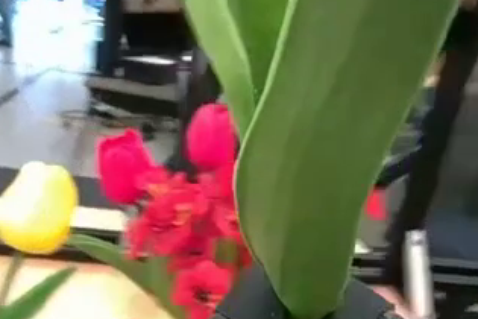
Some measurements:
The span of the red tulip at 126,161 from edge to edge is 0.035m.
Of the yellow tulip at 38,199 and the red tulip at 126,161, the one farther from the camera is the red tulip.
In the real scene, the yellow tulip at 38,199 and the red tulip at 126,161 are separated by 0.076m, point to point.
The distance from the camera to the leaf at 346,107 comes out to 0.065m.
